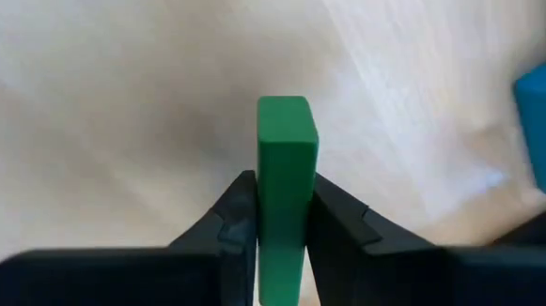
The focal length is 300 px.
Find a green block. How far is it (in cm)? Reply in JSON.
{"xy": [288, 136], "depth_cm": 7.6}
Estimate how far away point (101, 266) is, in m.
0.034
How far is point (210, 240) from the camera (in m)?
0.060
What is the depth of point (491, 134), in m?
0.147
